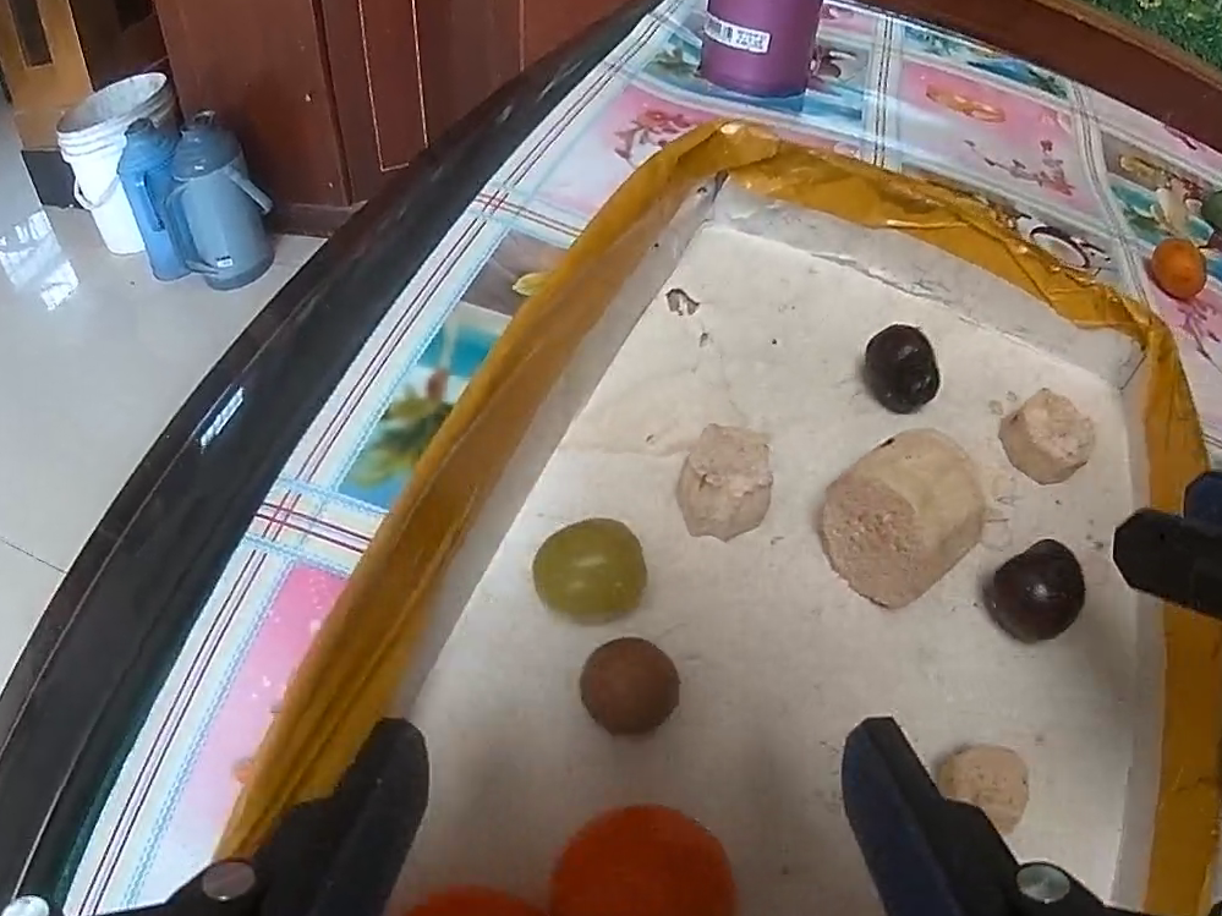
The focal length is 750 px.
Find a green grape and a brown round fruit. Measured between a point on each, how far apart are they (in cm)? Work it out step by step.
Green grape: at (590, 565), depth ~ 16.4 cm
Brown round fruit: at (629, 685), depth ~ 15.0 cm
Offset in the image plane ~ 2.5 cm
Depth offset = 16.4 - 15.0 = 1.4 cm
Distance = sqrt(offset in the image plane**2 + depth offset**2) = sqrt(2.5**2 + 1.4**2) = 2.9 cm
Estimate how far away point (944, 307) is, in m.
0.249
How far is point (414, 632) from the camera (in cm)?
15.1
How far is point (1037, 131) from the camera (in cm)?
37.5
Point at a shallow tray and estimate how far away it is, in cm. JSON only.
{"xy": [1177, 449], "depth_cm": 18.8}
